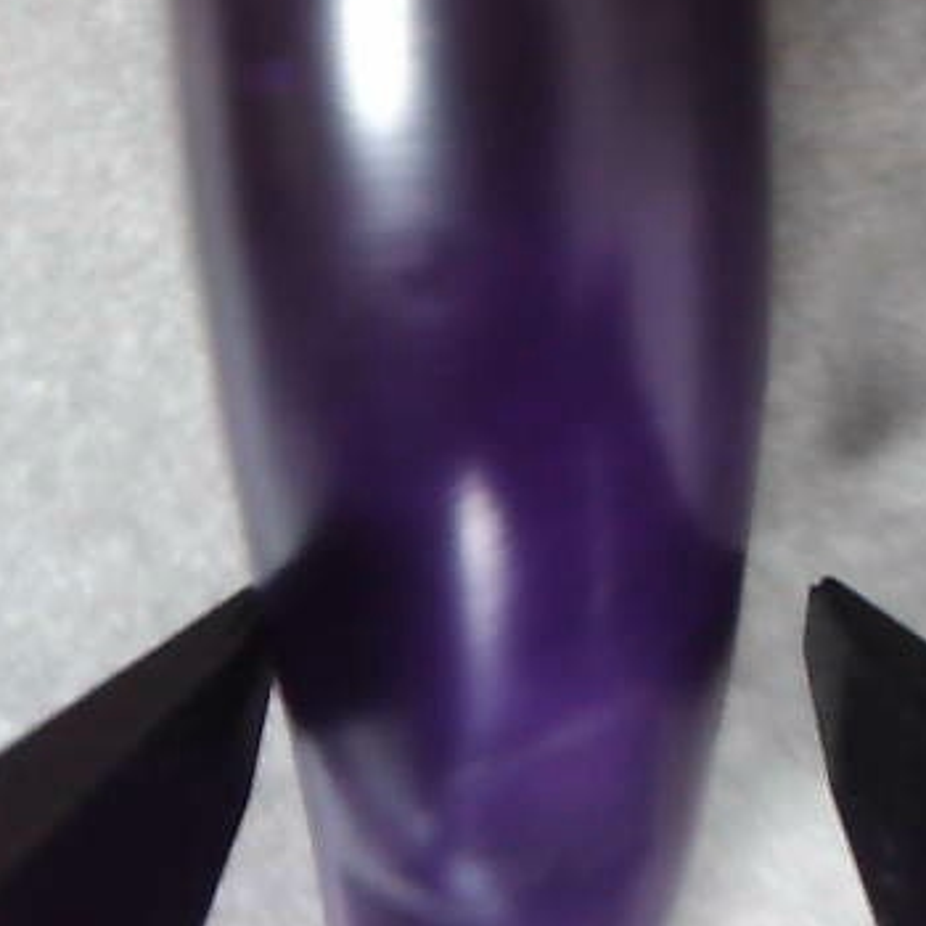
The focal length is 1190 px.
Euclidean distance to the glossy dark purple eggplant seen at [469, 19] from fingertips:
66 mm.
